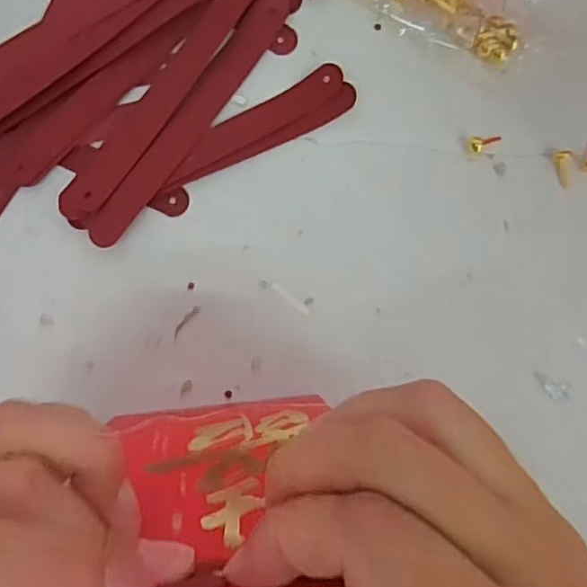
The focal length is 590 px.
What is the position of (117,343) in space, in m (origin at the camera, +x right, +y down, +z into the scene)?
(-0.073, 0.021, 0.242)

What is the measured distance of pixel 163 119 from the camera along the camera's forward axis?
0.807ft

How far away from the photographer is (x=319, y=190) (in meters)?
0.253

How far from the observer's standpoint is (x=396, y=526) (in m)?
0.121

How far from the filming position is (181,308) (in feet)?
0.805

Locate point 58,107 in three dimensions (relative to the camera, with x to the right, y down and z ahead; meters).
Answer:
(-0.101, -0.080, 0.242)

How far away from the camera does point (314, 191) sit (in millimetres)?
253

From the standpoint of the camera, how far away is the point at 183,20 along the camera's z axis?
24.9cm

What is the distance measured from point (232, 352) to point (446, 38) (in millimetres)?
165

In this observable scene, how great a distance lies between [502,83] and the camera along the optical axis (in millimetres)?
261

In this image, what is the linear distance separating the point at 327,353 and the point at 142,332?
77 mm

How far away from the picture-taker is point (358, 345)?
0.813ft

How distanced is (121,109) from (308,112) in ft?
0.265

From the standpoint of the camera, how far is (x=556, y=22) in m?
0.264

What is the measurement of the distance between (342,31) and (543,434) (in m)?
0.192

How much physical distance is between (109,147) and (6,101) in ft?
0.159

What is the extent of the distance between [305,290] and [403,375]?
53mm

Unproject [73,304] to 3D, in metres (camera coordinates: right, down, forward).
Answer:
(-0.093, 0.005, 0.243)
